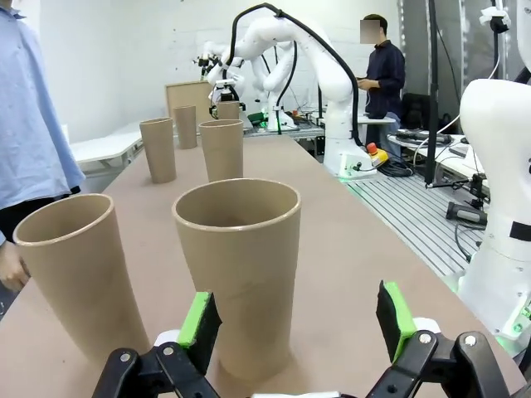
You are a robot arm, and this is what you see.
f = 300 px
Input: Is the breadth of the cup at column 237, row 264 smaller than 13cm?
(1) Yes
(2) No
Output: (1) Yes
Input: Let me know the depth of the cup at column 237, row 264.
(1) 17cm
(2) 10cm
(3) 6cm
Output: (1) 17cm
